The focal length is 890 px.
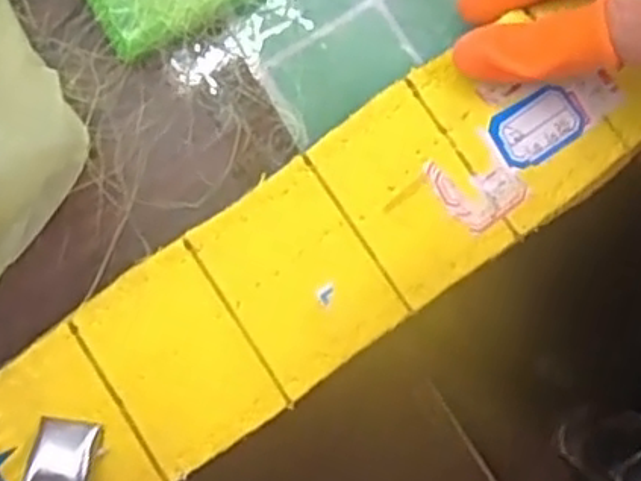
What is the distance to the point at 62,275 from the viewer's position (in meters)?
0.300

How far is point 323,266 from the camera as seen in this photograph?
0.278 meters

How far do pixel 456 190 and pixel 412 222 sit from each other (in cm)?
1.7

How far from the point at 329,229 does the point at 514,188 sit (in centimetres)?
6.0

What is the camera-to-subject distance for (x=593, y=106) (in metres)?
0.280

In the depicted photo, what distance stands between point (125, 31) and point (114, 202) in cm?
5.8

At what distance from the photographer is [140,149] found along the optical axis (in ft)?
1.004

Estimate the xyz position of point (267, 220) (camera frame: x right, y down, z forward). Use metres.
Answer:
(-0.016, -0.007, 0.279)

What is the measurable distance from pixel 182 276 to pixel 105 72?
0.262 ft

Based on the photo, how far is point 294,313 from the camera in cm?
27.7

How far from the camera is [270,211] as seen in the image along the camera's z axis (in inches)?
11.00

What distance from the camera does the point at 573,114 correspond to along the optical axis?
27.9 cm

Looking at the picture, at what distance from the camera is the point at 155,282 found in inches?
10.91

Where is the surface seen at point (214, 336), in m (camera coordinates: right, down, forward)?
(-0.032, 0.028, 0.277)

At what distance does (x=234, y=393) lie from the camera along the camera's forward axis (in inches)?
10.84

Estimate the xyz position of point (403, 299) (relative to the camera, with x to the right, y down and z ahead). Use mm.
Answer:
(26, 17, 276)

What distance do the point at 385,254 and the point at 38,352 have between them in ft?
0.358

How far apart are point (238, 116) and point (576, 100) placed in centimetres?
11.4
